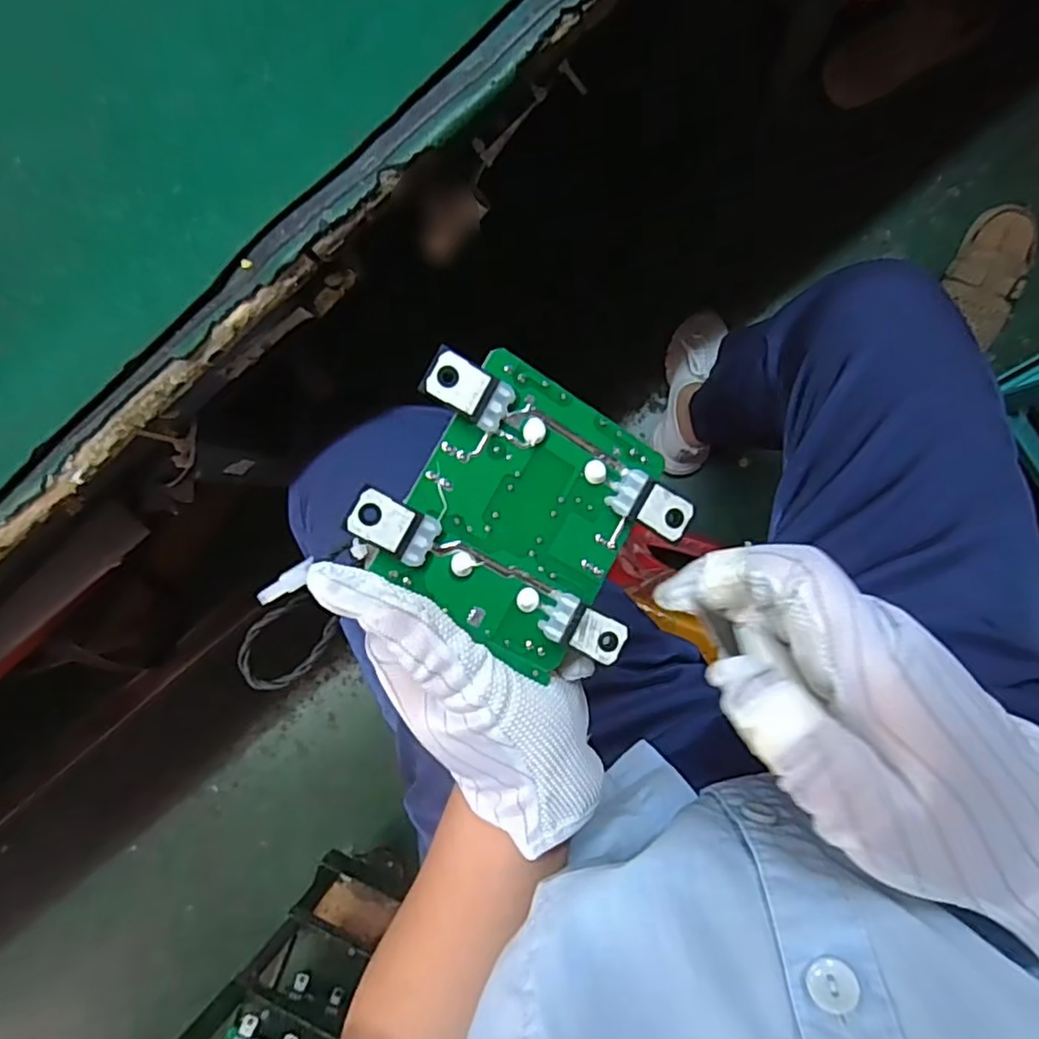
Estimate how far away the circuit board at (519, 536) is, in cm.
21.2
